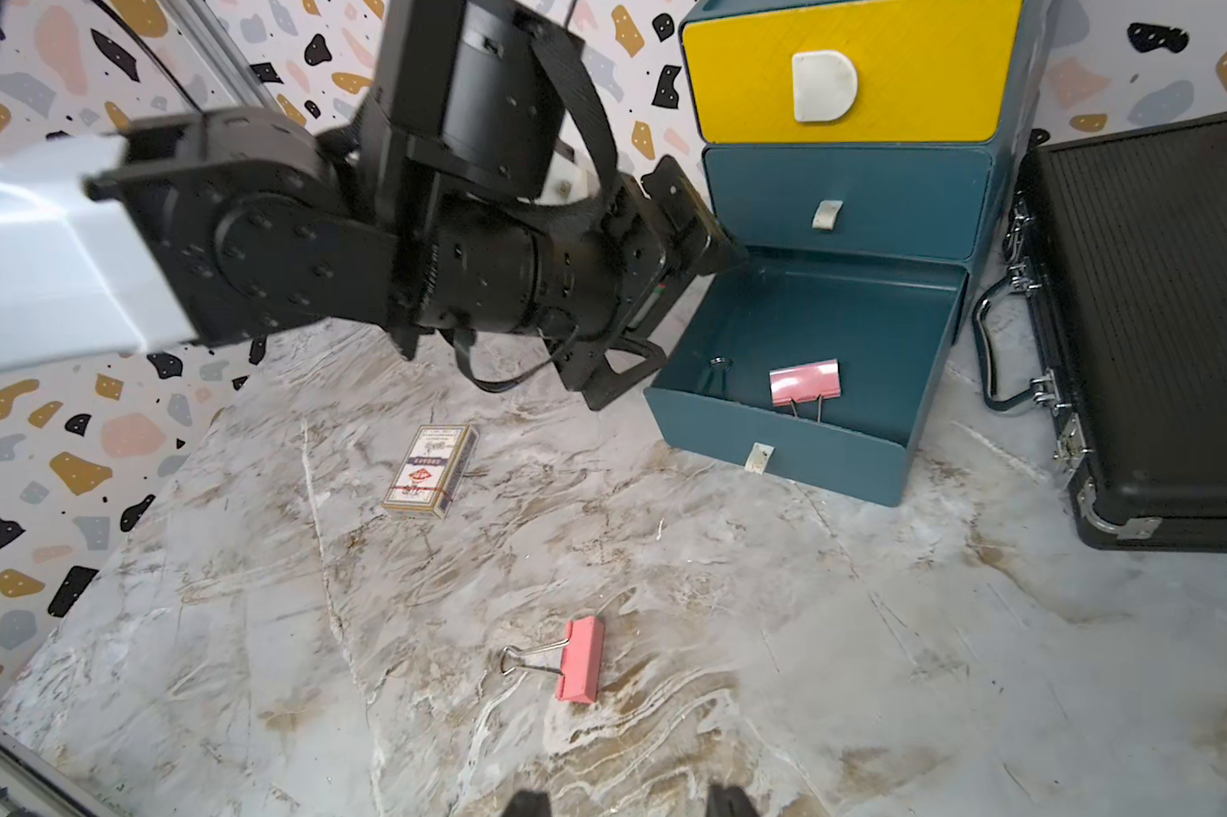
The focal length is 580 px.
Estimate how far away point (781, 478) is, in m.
0.42
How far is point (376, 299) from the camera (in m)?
0.22
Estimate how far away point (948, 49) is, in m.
0.29
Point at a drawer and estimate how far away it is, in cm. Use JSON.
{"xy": [930, 44], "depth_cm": 29.3}
